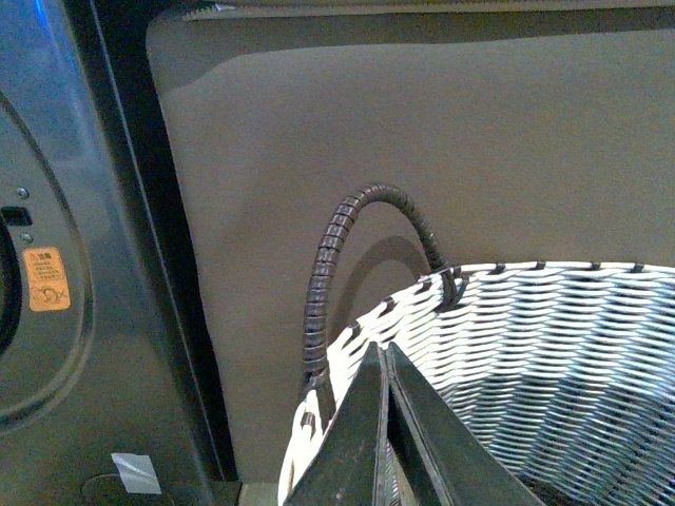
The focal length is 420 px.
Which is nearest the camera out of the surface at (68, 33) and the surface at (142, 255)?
The surface at (68, 33)

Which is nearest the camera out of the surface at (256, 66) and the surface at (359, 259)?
The surface at (256, 66)

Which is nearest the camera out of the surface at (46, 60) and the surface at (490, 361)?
The surface at (46, 60)

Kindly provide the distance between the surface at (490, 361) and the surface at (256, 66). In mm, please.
298 mm

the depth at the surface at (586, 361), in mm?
368 mm

